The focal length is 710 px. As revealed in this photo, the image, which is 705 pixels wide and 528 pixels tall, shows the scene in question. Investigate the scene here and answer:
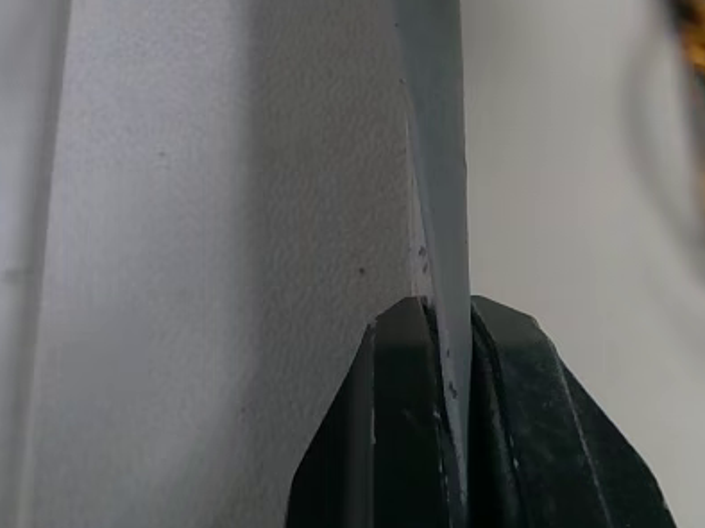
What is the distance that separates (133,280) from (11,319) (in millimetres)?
19

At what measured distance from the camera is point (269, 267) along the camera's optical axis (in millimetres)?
105

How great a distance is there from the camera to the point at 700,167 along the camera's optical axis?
5.15 inches

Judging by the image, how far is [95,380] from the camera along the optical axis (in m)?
0.098

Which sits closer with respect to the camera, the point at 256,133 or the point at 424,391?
the point at 424,391

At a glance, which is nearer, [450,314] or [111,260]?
[450,314]

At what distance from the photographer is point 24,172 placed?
115 millimetres

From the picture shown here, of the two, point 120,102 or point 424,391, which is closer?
point 424,391

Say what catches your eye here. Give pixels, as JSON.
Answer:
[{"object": "lid", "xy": [423, 97]}]

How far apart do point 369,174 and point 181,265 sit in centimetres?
3.2

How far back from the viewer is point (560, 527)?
58mm

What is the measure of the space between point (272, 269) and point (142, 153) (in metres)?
0.028

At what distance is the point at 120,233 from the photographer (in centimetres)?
10.6

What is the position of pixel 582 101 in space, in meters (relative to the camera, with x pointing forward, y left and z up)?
(0.135, -0.045, 0.032)

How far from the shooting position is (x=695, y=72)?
0.444 feet

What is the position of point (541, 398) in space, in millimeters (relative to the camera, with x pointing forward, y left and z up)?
(68, -18, -13)

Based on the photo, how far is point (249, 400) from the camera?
0.097 m

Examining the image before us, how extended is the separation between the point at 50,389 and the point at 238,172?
1.63 inches
